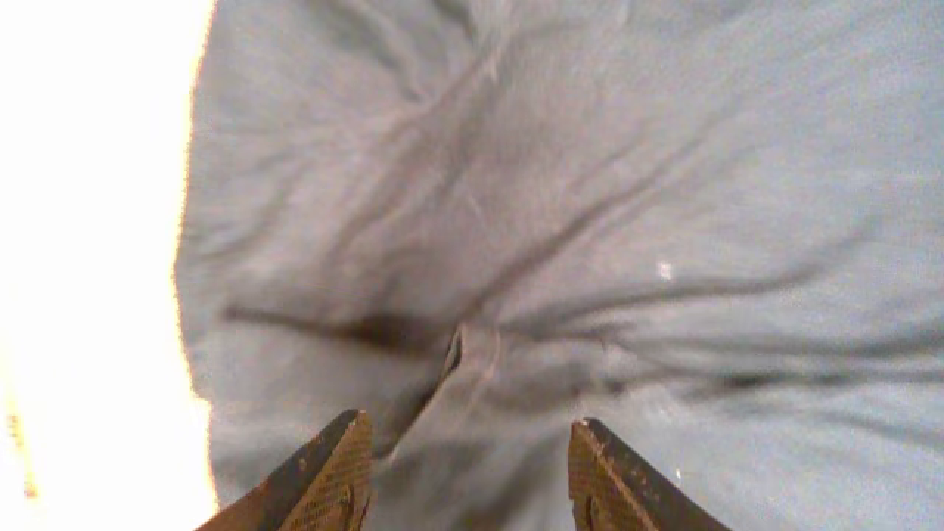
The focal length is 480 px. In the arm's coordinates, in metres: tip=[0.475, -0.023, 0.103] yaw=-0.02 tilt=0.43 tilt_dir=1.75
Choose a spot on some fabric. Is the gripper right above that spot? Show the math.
Fabric: pixel (562, 211)
Spot straight below the gripper: (493, 336)
Gap right in the image ≈ 0.028 m
Gap up in the image ≈ 0.053 m
Image right, in the arm's axes = (cos(yaw), sin(yaw)) = (cos(-0.02), sin(-0.02)) = (1.000, -0.020)
Image up, in the arm's axes = (-sin(yaw), cos(yaw)) = (0.020, 1.000)
Move = gap right × image right + gap up × image up = 0.028 × (1.000, -0.020) + 0.053 × (0.020, 1.000) = (0.029, 0.052) m
Goal = tip + move = (0.475, -0.023) + (0.029, 0.052) = (0.504, 0.029) m
Distance to move = √(0.029² + 0.052²) = 0.060 m
Lined up (within 0.02 m)? 0.060 ≥ 0.02, so no
